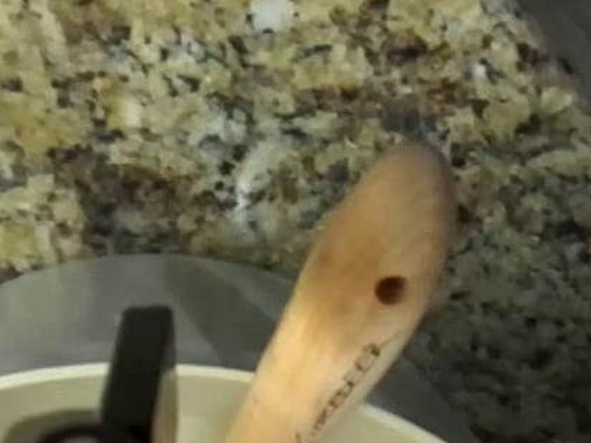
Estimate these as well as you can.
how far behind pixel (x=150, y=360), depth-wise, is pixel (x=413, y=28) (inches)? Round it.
7 inches behind.

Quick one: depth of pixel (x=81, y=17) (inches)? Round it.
12 inches.

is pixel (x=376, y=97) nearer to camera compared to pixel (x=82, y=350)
no

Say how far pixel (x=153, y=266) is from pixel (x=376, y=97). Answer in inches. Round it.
That's roughly 3 inches.

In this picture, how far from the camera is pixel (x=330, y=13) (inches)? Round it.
12 inches, roughly.

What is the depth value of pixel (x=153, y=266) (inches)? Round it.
Pixel (x=153, y=266) sits about 12 inches away.

